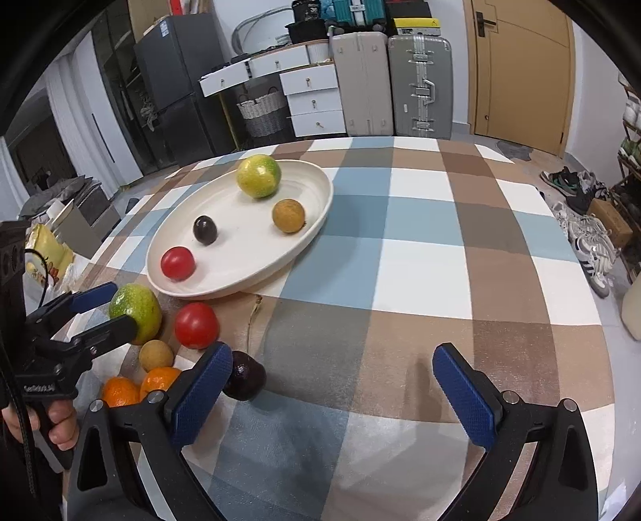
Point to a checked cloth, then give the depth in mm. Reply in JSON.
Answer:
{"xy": [421, 257], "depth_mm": 172}

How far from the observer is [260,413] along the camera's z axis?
11.9cm

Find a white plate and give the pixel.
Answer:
(317, 209)

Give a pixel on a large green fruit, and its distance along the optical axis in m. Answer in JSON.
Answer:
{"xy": [136, 307], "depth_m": 0.135}

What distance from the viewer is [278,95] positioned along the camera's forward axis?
1.29 metres

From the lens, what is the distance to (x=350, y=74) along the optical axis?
101.9cm

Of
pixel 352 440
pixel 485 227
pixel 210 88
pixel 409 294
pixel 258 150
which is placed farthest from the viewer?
pixel 210 88

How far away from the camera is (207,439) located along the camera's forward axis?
10.9 cm

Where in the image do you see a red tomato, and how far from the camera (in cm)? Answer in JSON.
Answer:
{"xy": [196, 326], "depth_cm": 13.4}

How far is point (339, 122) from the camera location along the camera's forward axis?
1.30 metres

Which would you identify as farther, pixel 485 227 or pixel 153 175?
pixel 153 175

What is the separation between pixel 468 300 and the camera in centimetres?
14.2

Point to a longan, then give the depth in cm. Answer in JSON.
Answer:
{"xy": [156, 355], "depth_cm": 12.8}

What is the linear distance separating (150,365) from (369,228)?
199 mm

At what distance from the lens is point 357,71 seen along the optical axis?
3.260 feet

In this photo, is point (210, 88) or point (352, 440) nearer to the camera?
point (352, 440)

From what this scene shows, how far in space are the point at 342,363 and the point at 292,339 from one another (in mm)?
35

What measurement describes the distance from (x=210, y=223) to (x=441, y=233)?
20.5 centimetres

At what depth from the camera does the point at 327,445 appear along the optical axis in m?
0.10

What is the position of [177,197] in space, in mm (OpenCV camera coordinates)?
(-256, -133, 332)

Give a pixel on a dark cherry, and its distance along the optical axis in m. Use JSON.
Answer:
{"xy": [245, 376], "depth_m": 0.112}

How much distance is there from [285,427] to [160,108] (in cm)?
239.2

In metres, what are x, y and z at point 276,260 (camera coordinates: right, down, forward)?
(-0.035, -0.011, 0.153)
